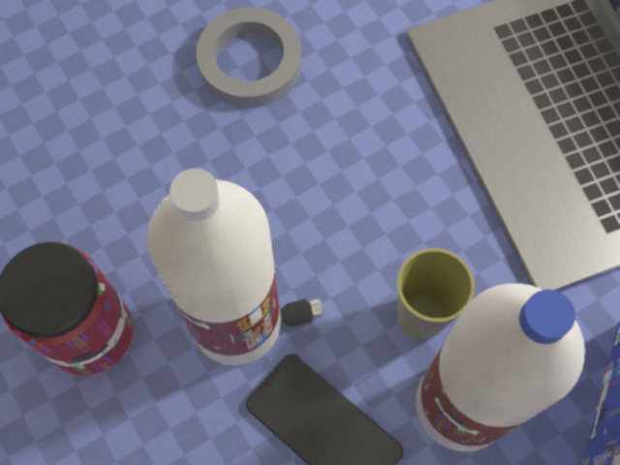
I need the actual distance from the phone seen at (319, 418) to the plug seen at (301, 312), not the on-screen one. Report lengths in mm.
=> 101
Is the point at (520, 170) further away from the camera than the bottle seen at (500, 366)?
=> yes
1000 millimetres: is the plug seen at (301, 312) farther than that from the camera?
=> no
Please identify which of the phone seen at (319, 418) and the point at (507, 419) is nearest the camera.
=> point at (507, 419)
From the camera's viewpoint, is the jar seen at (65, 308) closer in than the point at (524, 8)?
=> yes
